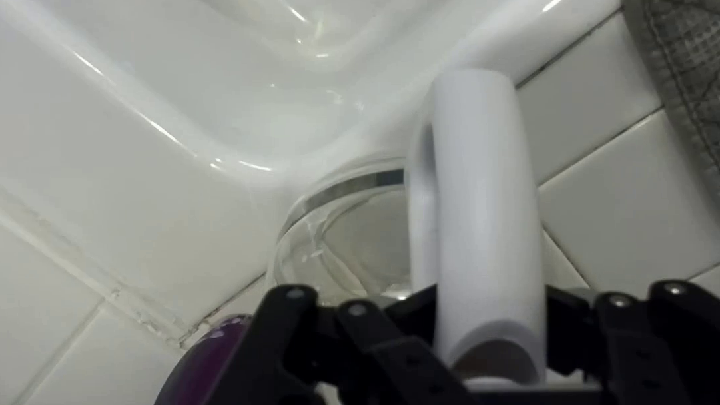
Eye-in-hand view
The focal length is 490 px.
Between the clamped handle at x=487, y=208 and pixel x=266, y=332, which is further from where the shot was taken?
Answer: Looks like the clamped handle at x=487, y=208.
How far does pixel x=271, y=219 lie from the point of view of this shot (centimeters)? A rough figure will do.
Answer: Around 30 cm.
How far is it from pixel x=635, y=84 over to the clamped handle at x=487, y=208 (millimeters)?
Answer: Close to 157 mm.
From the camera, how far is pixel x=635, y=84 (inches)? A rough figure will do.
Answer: 9 in.
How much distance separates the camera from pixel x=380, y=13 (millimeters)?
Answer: About 411 mm from the camera.
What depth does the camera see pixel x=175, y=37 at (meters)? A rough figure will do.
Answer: 0.34 m, roughly.
